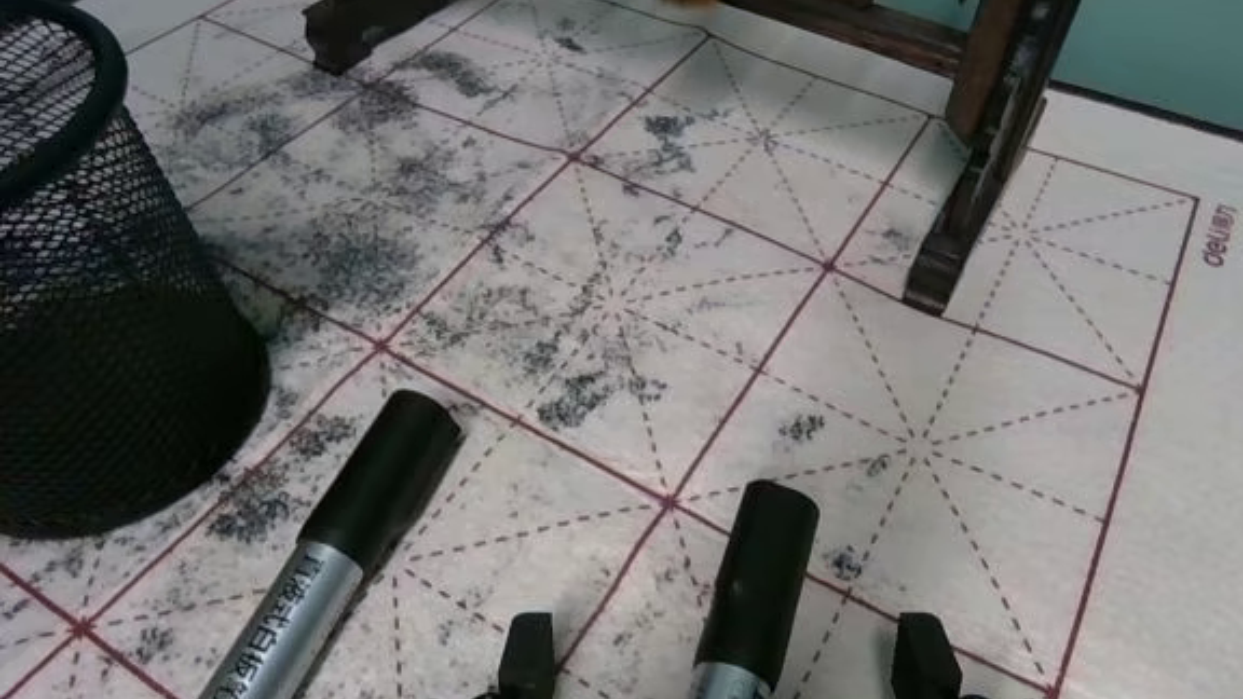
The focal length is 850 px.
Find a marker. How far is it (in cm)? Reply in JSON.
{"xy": [380, 490], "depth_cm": 20.4}
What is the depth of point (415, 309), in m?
0.26
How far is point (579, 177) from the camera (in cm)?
29.7
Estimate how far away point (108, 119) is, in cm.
16.5
